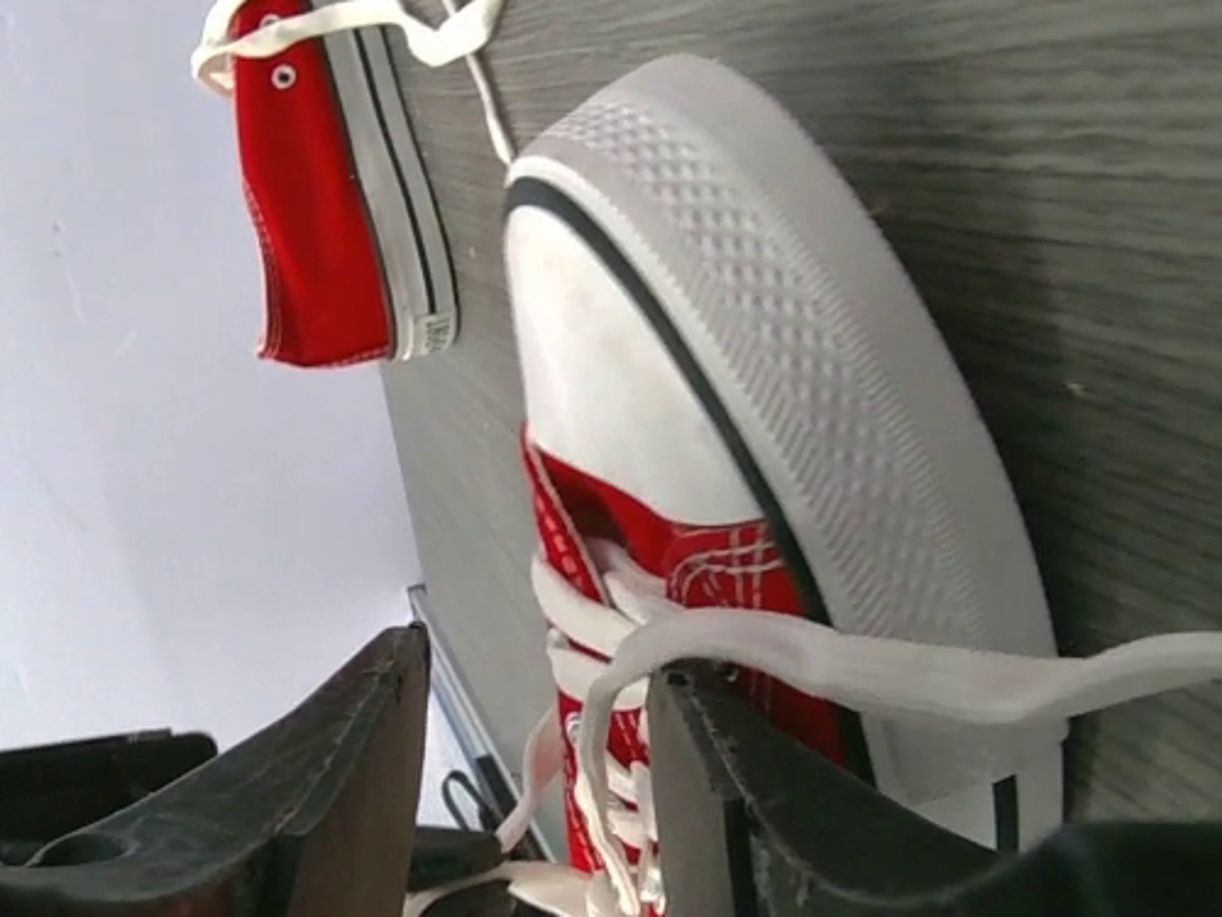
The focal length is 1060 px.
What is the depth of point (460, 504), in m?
0.507
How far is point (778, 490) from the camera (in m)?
0.116
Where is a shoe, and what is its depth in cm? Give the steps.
Position in the image: (775, 507)
Opposite edges: (648, 67), (1069, 715)
Size in pixels = √((1069 − 648)² + (715 − 67)²) = 773 px
Real size ≈ 8.9 cm
Depth = focal length × real size ÷ size in pixels = 1060 × 8.9 ÷ 773 = 12.2 cm
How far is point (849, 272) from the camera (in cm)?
11.4
